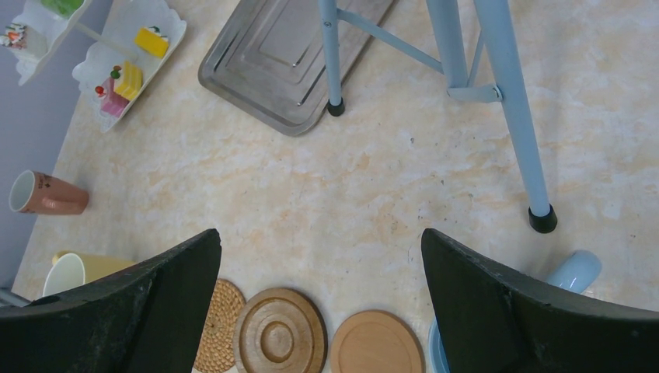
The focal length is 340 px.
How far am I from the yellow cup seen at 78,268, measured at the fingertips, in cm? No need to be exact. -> 41 cm
